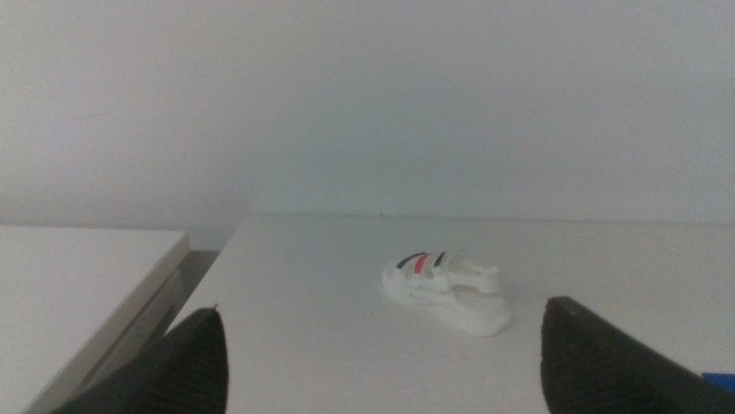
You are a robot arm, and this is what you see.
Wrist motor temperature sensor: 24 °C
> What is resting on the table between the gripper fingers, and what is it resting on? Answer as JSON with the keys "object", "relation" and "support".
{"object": "shoe", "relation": "on", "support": "white table"}
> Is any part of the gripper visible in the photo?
Yes, its two dark fingers.
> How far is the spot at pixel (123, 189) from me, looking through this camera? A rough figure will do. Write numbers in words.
Twenty-seven inches.
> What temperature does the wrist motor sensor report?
The wrist motor sensor reports 24 °C.
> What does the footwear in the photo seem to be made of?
It seems to be made of a smooth synthetic material, such as plastic or imitation leather.
